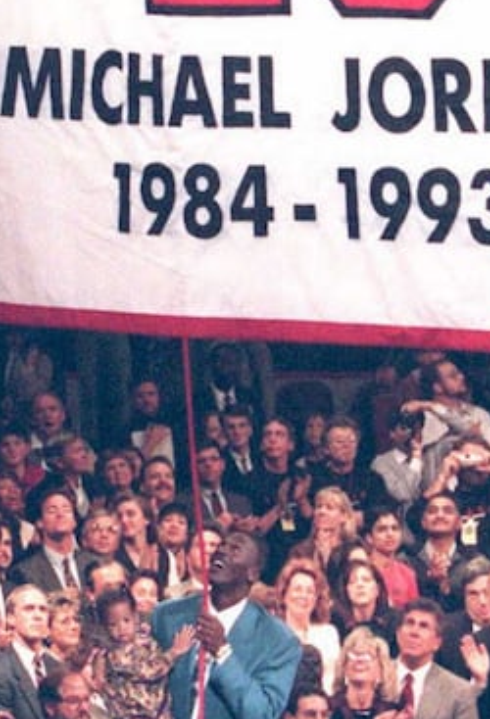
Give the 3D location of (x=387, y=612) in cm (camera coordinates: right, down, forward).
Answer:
(62, 110, 1803)

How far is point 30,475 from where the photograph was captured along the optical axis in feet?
63.0

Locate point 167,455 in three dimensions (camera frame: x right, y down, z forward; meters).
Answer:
(-0.36, 0.45, 19.56)

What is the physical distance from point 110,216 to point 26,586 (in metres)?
1.68

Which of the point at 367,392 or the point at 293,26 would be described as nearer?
the point at 293,26

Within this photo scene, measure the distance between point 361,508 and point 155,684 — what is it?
6.19ft

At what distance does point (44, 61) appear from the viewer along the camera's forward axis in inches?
681

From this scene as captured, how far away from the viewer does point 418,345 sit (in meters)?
17.3

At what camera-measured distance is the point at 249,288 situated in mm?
17201

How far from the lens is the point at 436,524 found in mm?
18681

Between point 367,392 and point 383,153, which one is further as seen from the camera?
point 367,392

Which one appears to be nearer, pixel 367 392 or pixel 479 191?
pixel 479 191

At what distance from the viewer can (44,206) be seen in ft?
56.5

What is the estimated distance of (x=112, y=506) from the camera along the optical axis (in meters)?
18.7

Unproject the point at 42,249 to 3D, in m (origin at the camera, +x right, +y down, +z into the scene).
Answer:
(-0.84, -0.46, 17.27)

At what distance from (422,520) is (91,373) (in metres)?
2.40

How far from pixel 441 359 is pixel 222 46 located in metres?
3.22

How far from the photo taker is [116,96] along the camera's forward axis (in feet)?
56.7

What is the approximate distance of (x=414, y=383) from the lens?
783 inches

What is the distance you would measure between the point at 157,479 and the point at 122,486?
0.17m

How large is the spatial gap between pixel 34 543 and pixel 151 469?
915mm
